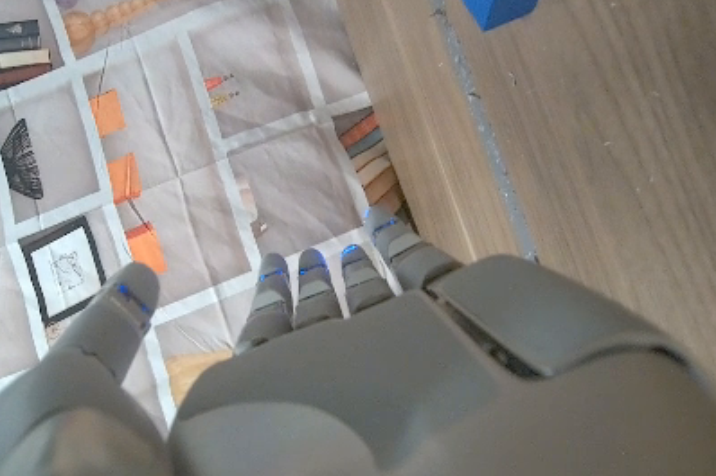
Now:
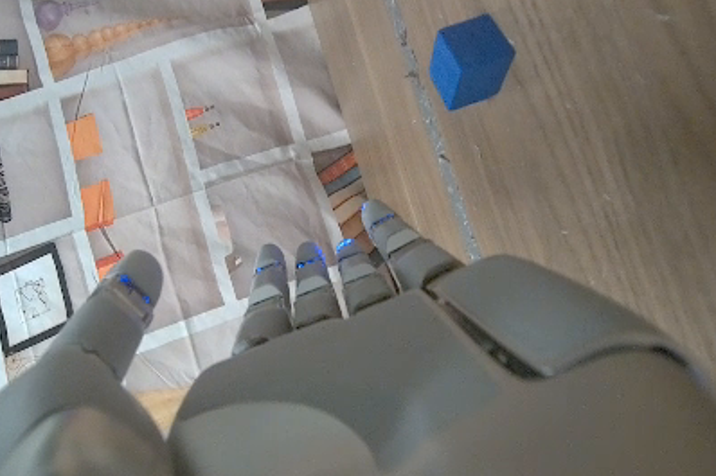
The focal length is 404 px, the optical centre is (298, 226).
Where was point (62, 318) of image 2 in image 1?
[94, 290]
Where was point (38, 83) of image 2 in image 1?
[60, 62]
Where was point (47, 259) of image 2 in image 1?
[79, 232]
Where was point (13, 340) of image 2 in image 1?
[51, 311]
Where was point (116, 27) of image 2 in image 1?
[132, 1]
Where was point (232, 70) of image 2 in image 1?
[250, 38]
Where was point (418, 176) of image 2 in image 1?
[445, 123]
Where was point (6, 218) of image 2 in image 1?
[38, 195]
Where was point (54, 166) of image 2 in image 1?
[81, 142]
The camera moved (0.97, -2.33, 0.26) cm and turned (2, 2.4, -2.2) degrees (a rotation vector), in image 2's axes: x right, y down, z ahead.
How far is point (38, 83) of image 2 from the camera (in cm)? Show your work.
In image 1: (60, 62)
Lens distortion: small, but non-square pixels can throw off triangulation
Depth by eye ≈ 54.6 cm
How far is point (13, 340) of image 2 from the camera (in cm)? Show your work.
In image 1: (51, 311)
Lens distortion: small, but non-square pixels can throw off triangulation
Depth by eye ≈ 49.2 cm
